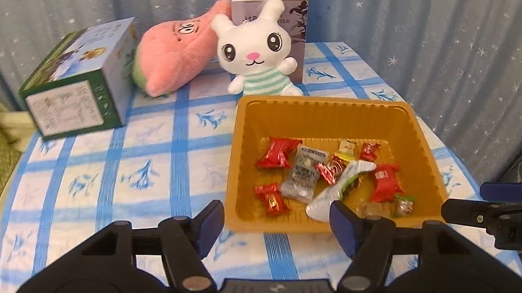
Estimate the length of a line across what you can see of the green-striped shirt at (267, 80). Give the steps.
True size ≈ 7.6 cm
Edges: (244, 81), (290, 80)
Size in the image = √((290 − 244)² + (81 − 80)²) = 46 px
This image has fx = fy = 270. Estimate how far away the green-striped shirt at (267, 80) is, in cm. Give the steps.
Distance = focal length × true size ÷ size in the image = 270 × 7.6 ÷ 46 = 44.6 cm
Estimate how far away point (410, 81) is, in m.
0.761
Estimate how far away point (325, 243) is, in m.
0.319
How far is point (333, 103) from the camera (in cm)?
40.2
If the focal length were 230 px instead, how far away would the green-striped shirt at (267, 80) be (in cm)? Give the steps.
Distance = focal length × true size ÷ size in the image = 230 × 7.6 ÷ 46 = 38.0 cm
